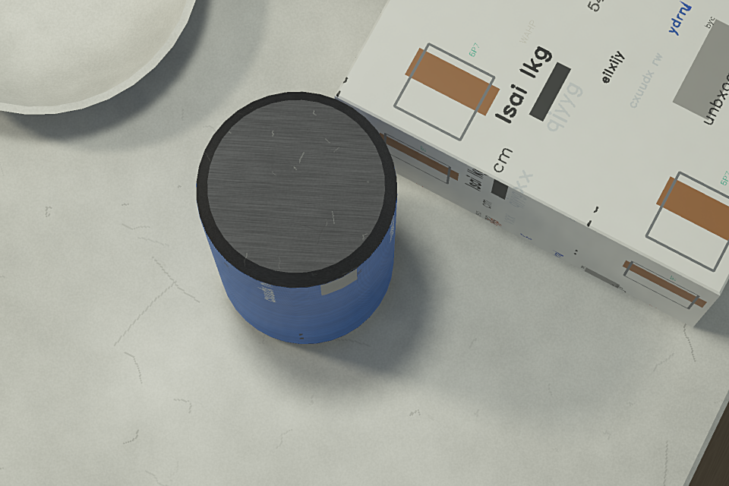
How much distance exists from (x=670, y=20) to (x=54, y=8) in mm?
240

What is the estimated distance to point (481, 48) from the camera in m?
0.776

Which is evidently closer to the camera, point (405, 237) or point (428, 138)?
point (428, 138)

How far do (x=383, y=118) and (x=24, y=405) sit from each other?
177 mm

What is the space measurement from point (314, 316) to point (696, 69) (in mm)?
162

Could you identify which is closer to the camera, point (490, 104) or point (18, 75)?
point (490, 104)

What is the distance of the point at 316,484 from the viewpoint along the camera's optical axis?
0.811 meters

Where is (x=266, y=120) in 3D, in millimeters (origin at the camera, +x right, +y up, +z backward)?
(-32, 40, -714)

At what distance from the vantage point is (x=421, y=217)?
2.730ft

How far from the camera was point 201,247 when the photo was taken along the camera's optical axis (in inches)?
32.67

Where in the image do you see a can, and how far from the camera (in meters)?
(300,215), 0.707 meters

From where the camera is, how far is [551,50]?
77.6cm

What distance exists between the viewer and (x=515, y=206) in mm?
788

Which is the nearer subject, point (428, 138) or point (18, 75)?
point (428, 138)

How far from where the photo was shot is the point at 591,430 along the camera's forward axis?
81.5 centimetres

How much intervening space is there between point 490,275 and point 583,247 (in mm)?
47

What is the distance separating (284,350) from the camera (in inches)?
32.35

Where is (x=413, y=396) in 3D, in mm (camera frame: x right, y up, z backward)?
(18, -58, -818)
